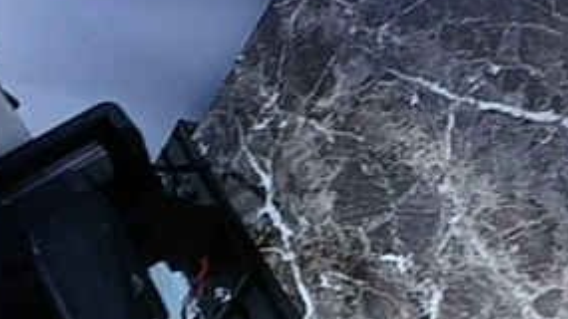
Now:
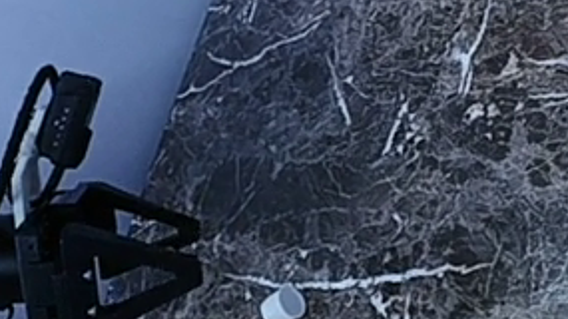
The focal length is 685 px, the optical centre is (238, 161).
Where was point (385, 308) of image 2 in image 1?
out of view
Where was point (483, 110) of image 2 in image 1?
out of view
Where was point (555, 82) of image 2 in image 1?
out of view
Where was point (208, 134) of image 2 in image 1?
out of view
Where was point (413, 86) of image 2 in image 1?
out of view
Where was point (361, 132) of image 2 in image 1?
out of view
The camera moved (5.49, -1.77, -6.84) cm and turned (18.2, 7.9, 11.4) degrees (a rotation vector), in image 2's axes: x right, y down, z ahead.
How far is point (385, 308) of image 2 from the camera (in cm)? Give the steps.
In image 1: out of view, so can't triangulate
Depth ≈ 40.6 cm
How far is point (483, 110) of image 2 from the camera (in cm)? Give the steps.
In image 1: out of view, so can't triangulate
Depth ≈ 39.2 cm
